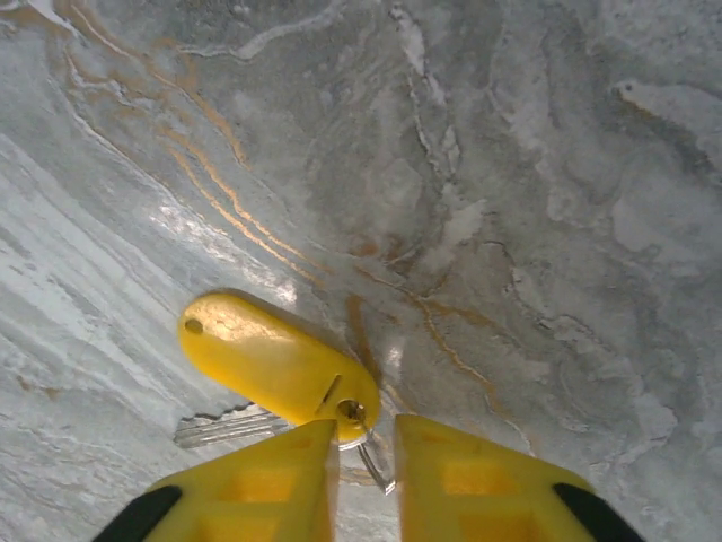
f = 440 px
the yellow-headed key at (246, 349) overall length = 4.9 cm
